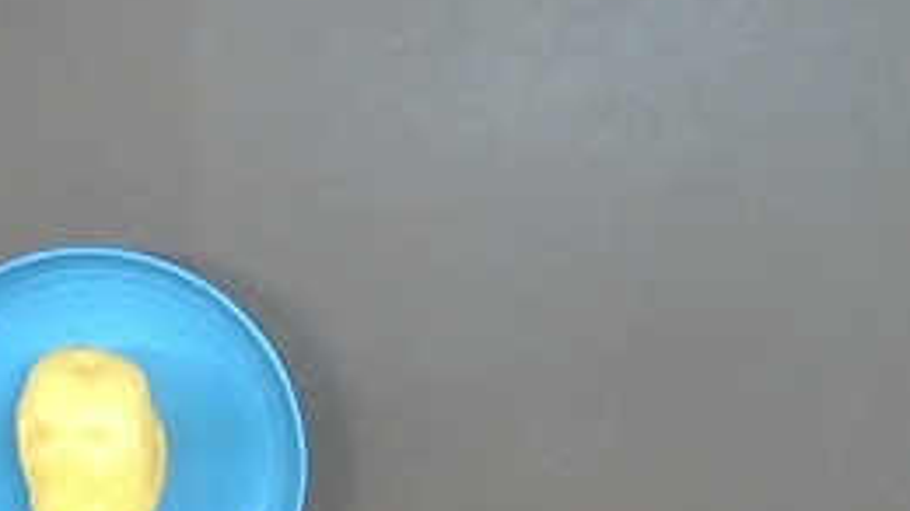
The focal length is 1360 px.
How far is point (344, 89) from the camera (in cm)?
61.6
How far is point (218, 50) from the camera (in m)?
0.615
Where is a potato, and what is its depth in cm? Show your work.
Position in the image: (96, 449)
Opposite edges: (19, 451), (166, 451)
Size in pixels = 166 - 19 = 147 px
Real size ~ 6.3 cm
Distance from the camera = focal length * real size / size in pixels = 1360 * 6.3 / 147 = 58.3 cm
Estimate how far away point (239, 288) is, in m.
0.630
